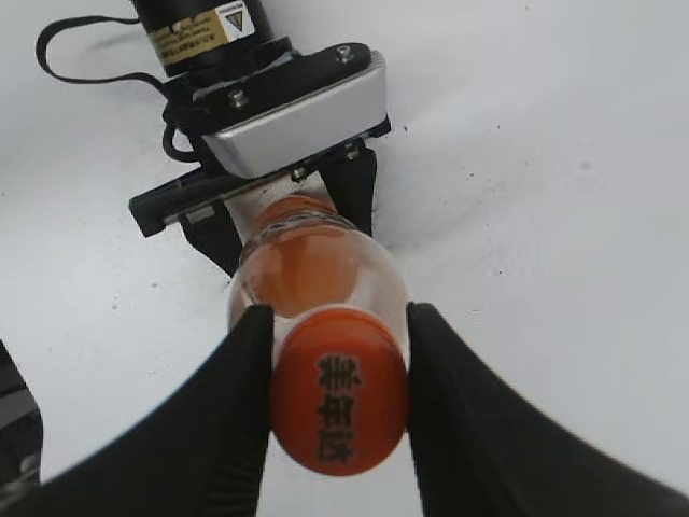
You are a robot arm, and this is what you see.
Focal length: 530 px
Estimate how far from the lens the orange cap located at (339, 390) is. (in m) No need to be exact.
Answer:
0.10 m
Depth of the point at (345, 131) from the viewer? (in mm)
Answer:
212 mm
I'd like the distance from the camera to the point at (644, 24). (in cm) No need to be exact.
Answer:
35 cm
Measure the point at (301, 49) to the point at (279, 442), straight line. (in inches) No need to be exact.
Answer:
11 in
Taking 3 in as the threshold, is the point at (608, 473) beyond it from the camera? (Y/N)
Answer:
N
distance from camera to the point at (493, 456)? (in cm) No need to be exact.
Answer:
7 cm
